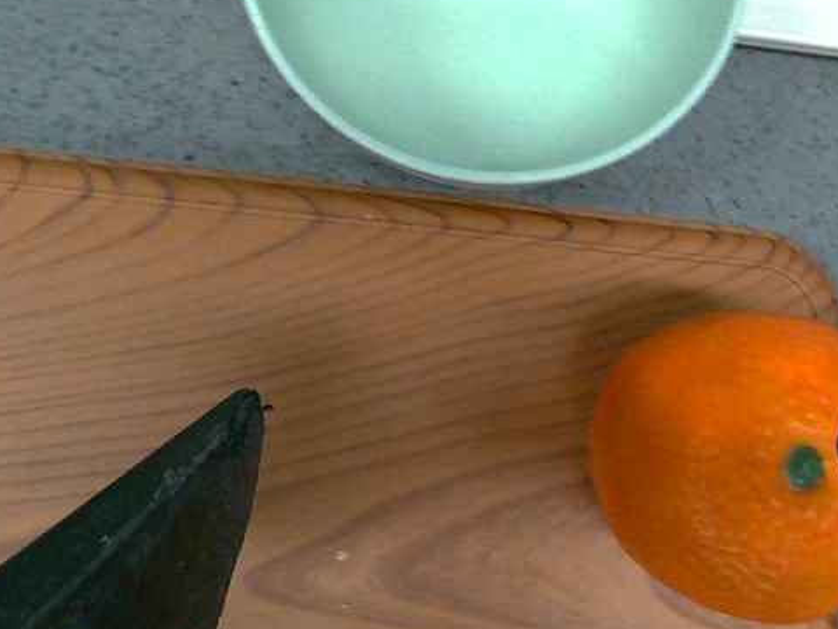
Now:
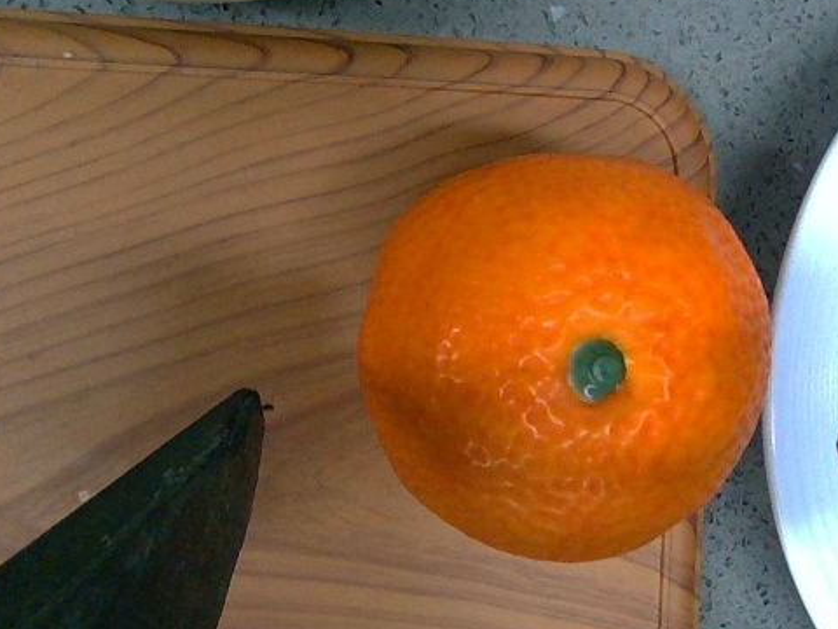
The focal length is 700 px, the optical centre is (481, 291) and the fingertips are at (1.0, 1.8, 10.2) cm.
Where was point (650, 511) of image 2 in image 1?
out of view
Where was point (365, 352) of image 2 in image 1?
[620, 447]
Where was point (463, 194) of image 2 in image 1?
[699, 338]
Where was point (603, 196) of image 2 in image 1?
[802, 344]
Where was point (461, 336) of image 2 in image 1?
[707, 437]
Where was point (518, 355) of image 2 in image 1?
[748, 453]
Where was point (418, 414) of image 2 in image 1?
[668, 494]
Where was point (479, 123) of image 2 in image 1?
[663, 281]
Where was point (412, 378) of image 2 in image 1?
[668, 466]
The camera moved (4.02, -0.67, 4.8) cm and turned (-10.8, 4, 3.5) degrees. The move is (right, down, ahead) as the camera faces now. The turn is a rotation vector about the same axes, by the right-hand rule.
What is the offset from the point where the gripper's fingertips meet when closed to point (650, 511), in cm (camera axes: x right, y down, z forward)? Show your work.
In image 1: out of view, so can't triangulate
Depth by eye ≈ 10.6 cm
Right of the camera = (x − centre x) × depth ÷ focal length = (650 − 481) × 10.6 ÷ 700 = 2.6 cm
Down from the camera = (y − centre y) × depth ÷ focal length = (511 − 291) × 10.6 ÷ 700 = 3.3 cm
Offset = (right, down, depth) − fingertips = (2.6, 3.3, 10.6) − (1.0, 1.8, 10.2) = (1.6, 1.5, 0.4) cm
Between the fingers? maybe
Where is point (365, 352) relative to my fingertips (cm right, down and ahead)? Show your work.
In image 1: (620, 447)
Lens distortion: small
With the camera's turn undone = (620, 447) rotated by (10.8, -4, -3.5) degrees = (572, 305)
Disparity in x = 572 − 365 = 207 px
Pixels from centre = 572 − 481 = 91 px
Depth = (focal length × move right − pixels from centre × move ahead) ÷ disparity = (700 × 4.02 − 91 × 4.8) ÷ 207 = (2814 − 436.8) ÷ 207 = 2377.2 ÷ 207 = 11.5 cm
Right of the camera = (x − centre x) × depth ÷ focal length = (365 − 481) × 11.5 ÷ 700 = -1.9 cm
Down from the camera = (y − centre y) × depth ÷ focal length = (352 − 291) × 11.5 ÷ 700 = 1.0 cm
Offset = (right, down, depth) − fingertips = (-1.9, 1.0, 11.5) − (1.0, 1.8, 10.2) = (-2.9, -0.8, 1.3) cm
Between the fingers? maybe
